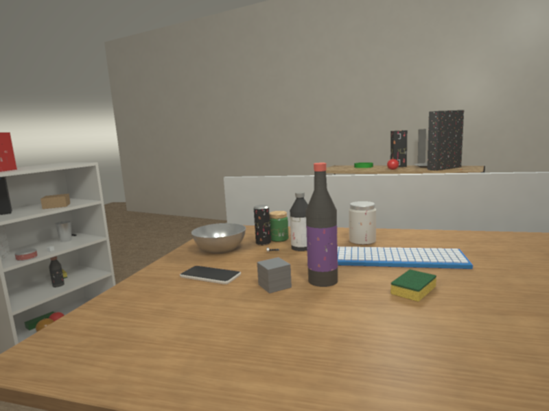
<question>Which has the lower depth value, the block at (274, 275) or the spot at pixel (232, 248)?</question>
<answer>The block at (274, 275), it seems.</answer>
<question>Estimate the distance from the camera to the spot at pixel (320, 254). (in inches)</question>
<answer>The camera is 35.6 inches from the spot at pixel (320, 254).</answer>
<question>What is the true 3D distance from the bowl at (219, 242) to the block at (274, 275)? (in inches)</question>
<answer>Around 12.4 inches.</answer>
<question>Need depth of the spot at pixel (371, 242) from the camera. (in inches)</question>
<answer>Its depth is about 48.0 inches.</answer>
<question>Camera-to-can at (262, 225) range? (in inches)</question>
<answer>Around 49.4 inches.</answer>
